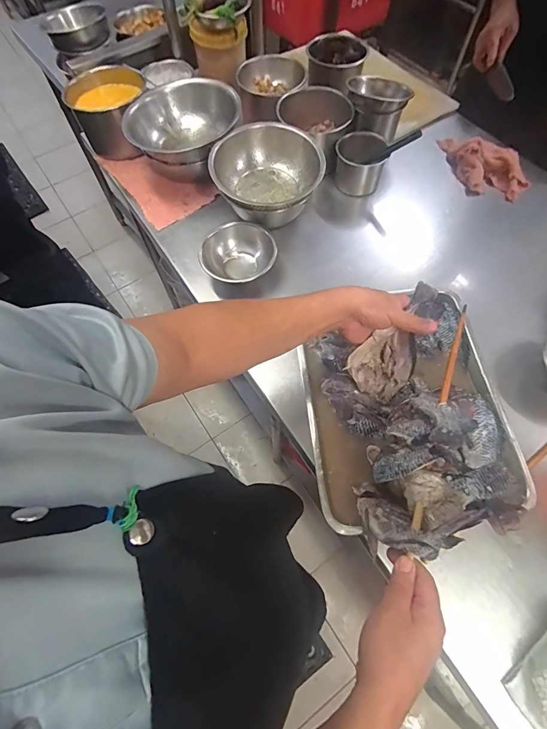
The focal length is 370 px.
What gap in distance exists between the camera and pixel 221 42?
0.892 metres

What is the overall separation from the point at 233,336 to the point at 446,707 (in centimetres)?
113.7

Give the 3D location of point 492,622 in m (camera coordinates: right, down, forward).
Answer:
(0.303, 0.356, 0.508)

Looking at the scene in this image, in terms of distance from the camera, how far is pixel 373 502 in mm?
496

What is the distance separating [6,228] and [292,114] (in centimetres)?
87.3

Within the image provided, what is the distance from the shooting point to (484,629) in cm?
50.6

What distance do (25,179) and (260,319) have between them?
6.973 ft

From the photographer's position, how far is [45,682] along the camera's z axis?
0.159 m

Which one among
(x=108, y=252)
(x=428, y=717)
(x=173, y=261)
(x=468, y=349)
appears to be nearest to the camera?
(x=468, y=349)

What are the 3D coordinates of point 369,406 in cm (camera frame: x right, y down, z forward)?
(15.3, 6.6, 58.5)

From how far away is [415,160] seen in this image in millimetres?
895

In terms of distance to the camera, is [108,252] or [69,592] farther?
[108,252]

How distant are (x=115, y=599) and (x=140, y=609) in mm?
18

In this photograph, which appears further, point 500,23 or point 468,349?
point 500,23

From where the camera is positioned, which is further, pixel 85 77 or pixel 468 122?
pixel 468 122

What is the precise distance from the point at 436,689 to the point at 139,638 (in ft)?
3.816

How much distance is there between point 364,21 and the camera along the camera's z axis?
5.970 feet

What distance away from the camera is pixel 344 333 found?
54.1cm

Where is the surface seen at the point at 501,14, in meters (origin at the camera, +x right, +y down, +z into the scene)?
(0.530, -0.813, 0.853)

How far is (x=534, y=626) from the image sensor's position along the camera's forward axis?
49.7 centimetres

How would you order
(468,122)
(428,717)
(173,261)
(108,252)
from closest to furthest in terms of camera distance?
(173,261)
(468,122)
(428,717)
(108,252)

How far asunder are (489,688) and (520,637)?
77 millimetres

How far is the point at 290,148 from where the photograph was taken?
2.547ft
